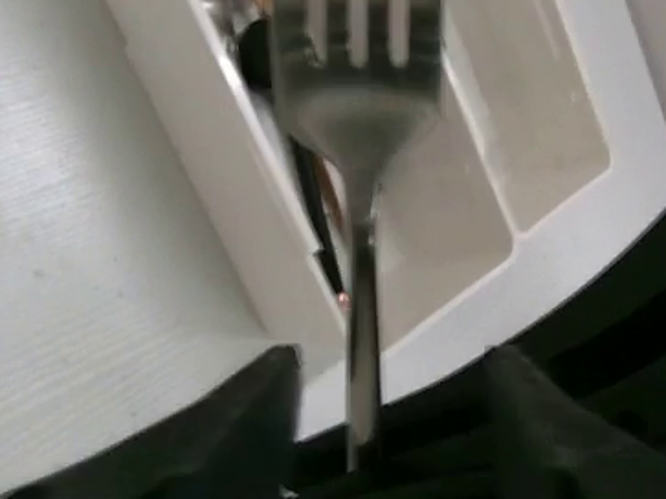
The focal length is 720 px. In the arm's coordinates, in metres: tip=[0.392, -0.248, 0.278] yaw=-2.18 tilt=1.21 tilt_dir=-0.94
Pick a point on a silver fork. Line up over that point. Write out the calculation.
Silver fork: at (356, 114)
Going straight down, the gripper lands at: (52, 396)
Offset right in the picture ~ -0.017 m, after correcting for the viewing angle (in raw pixels, the point is right of the landing spot)
Offset up in the picture ~ 0.045 m
Picture right, in the arm's axes = (cos(yaw), sin(yaw)) = (cos(-2.18), sin(-2.18)) = (-0.572, -0.820)
Picture up, in the arm's axes = (-sin(yaw), cos(yaw)) = (0.820, -0.572)
Move = offset right * picture right + offset up * picture up = -0.017 * (-0.572, -0.820) + 0.045 * (0.820, -0.572) = (0.047, -0.012) m
New position = tip + move = (0.392, -0.248) + (0.047, -0.012) = (0.439, -0.260) m
Length of the move = sqrt(0.047**2 + (-0.012)**2) = 0.049 m
Lined up already (within 0.02 m)? 0.049 >= 0.02, so no
